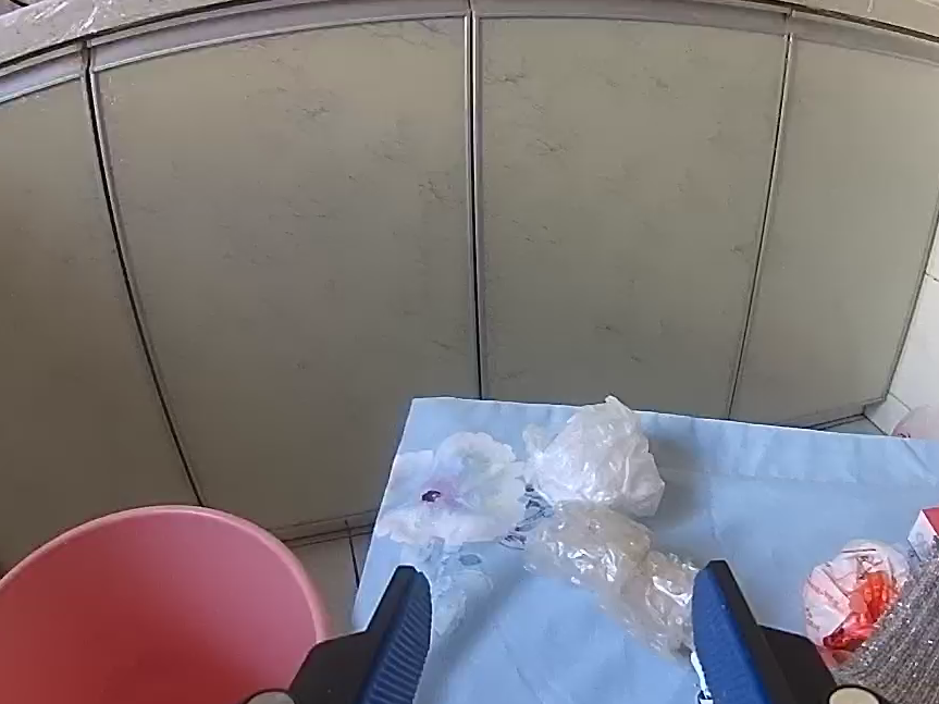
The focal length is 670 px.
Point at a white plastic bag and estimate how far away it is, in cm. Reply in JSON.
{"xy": [598, 461], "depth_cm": 31.6}
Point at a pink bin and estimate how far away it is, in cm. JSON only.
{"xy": [133, 628], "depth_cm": 33.8}
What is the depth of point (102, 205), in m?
0.550
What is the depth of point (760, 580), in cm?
31.9
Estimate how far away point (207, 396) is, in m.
0.721
